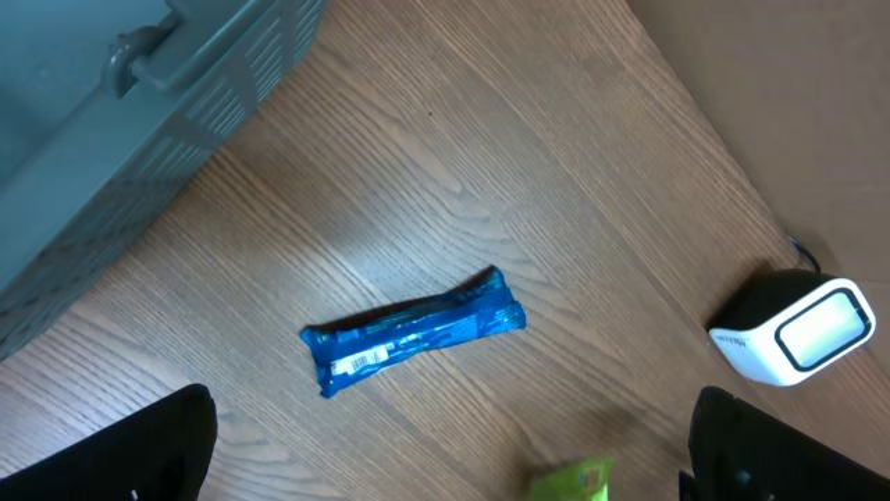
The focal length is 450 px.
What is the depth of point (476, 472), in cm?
45.5
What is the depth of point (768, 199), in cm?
52.1
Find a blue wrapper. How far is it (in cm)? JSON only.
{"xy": [474, 312], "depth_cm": 40.2}
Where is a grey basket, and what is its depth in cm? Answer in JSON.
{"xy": [93, 174], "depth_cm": 15.9}
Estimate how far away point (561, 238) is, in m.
0.46
